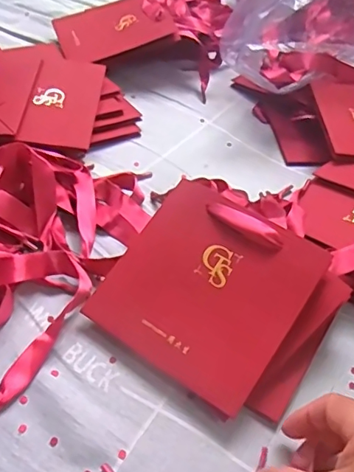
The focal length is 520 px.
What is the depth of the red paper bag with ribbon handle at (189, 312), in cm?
39.1
